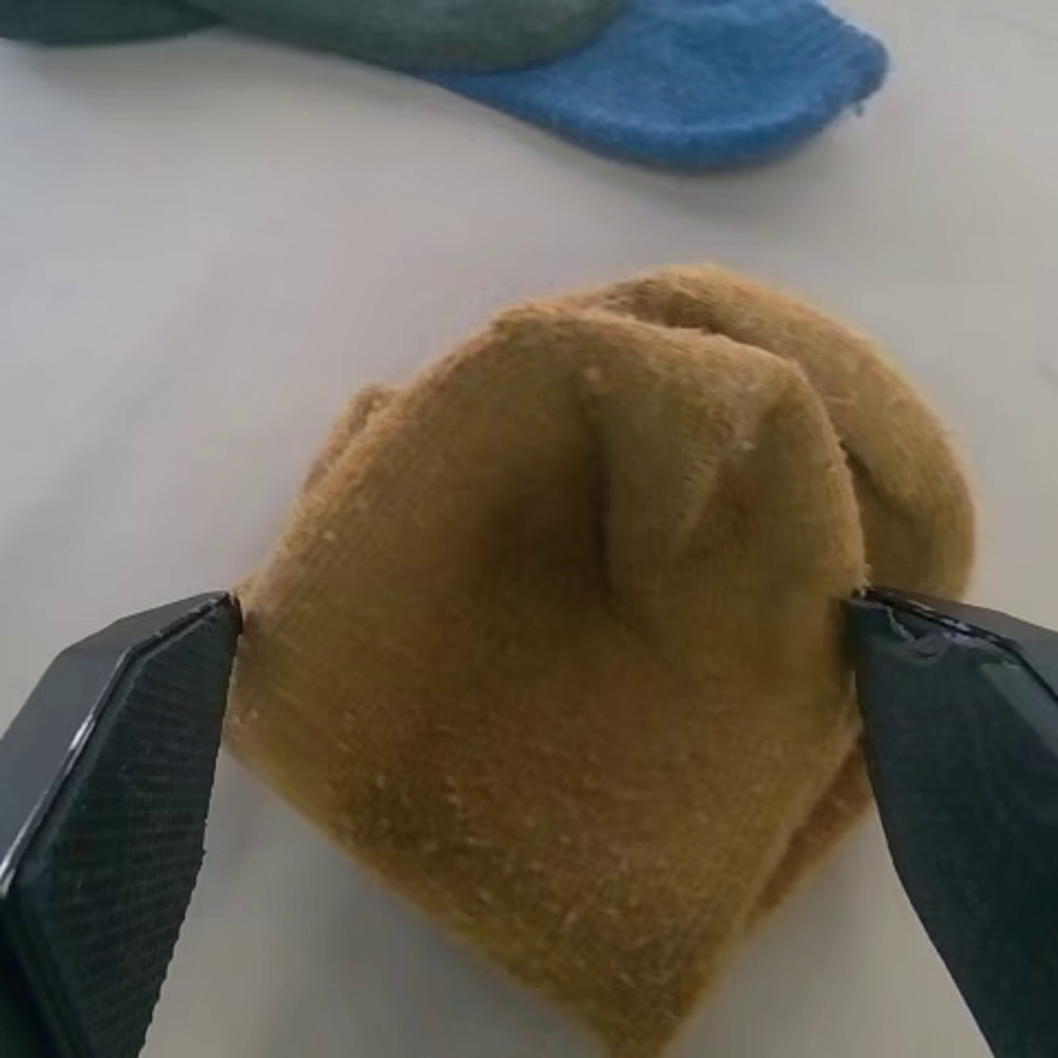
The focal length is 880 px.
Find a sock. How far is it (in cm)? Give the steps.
Location: (545, 677)
Endpoints: (395, 889), (824, 318)
Span in pixels = sqrt((824 - 395)**2 + (889 - 318)**2) = 714 px
Physical span ~ 8.1 cm
Depth = focal length * physical span / span in pixels = 880 * 8.1 / 714 = 10.0 cm
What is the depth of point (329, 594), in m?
0.095
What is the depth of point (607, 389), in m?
0.093
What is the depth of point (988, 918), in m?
0.069
